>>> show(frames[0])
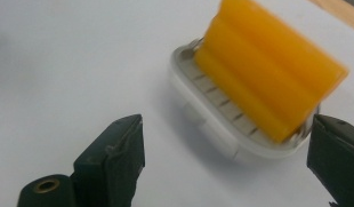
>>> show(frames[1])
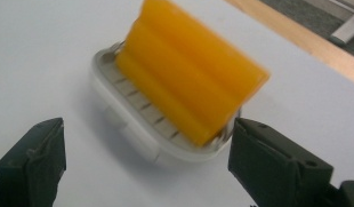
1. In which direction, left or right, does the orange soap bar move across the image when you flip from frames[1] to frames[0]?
Right
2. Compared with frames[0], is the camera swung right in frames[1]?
Yes
